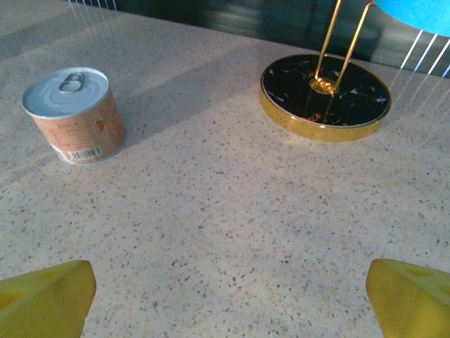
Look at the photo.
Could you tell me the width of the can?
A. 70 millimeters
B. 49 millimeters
A
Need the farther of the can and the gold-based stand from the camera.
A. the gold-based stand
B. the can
A
